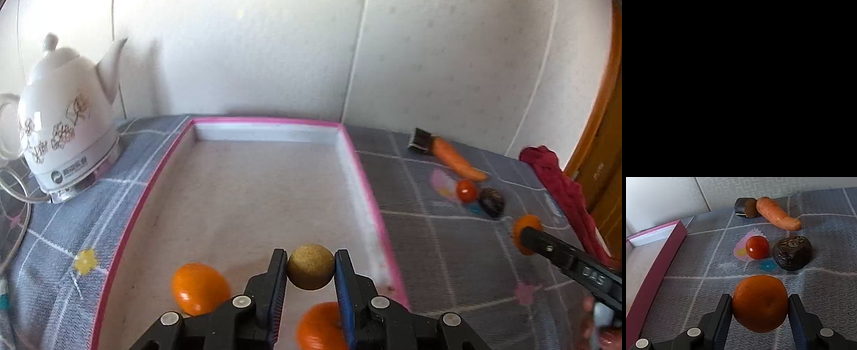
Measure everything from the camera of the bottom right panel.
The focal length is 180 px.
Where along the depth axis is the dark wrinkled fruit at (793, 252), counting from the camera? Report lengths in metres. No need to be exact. Roughly 0.18 metres from the viewpoint.
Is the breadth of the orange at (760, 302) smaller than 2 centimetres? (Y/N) N
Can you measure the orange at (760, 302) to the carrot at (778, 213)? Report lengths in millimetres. Around 164 millimetres.
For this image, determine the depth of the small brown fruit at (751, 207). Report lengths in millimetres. Maybe 277 millimetres.
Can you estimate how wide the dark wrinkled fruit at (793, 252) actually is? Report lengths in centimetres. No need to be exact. Around 4 centimetres, I'd say.
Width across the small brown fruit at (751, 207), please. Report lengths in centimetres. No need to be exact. Something like 4 centimetres.
